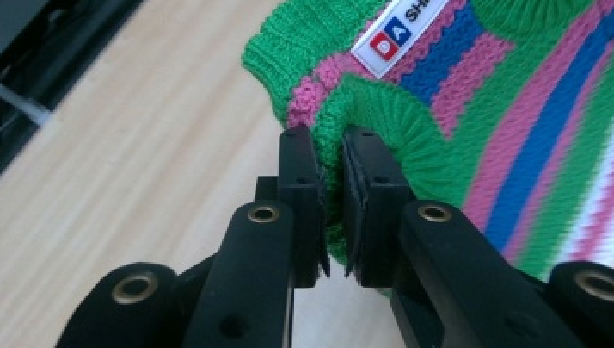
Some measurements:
> how much deeper in the frame is the spot at 43,166 than the spot at 67,295
A rough figure will do.
Roughly 2 in.
> how much deeper in the frame is the spot at 172,64 than the spot at 434,68
A rough figure will do.
Roughly 6 in.
> how much deeper in the frame is the spot at 128,231 than the spot at 473,80
A rough figure will do.
Roughly 3 in.
> Say how far the spot at 172,64 is from the spot at 128,231. A rough figure will do.
Roughly 5 in.
> I want to know how far the spot at 133,254 is from the camera. A rough figure will do.
Roughly 9 in.
> How far is the spot at 43,166 away from the spot at 133,254? A rough figure will do.
Roughly 5 in.
